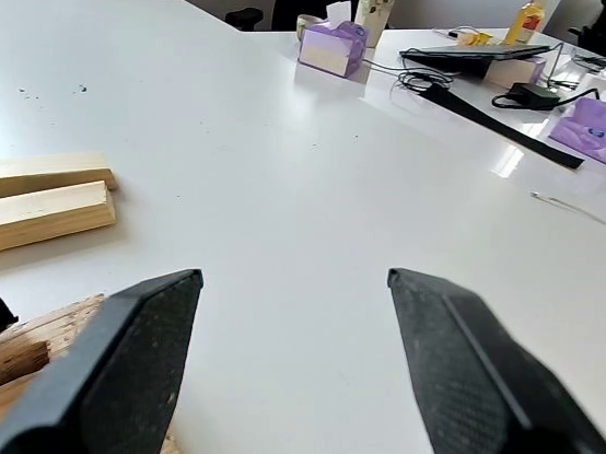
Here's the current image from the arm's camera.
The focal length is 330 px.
What distance separates pixel (143, 322) from pixel (455, 73) in centimetres?
Roughly 88.5 cm.
Need the closer of pixel (455, 73) and pixel (442, 242) to the camera.
Pixel (442, 242) sits closer.
ok so pixel (70, 80) and pixel (143, 322), which one is further away from the camera in this shot
That's pixel (70, 80).
Which of these is closer to the viewer: pixel (174, 205) or pixel (291, 332)?
Pixel (291, 332) is nearer the lens.
Could you check if pixel (290, 147) is closer to the camera than 20 cm? True or false?
False
Say how far pixel (442, 242) is from pixel (70, 80). Measure in centimetres.
Best guess: 47.8 cm.
Could you work out the distance between pixel (174, 205) and pixel (291, 332) in centimetres?
Looks like 15.6 cm.
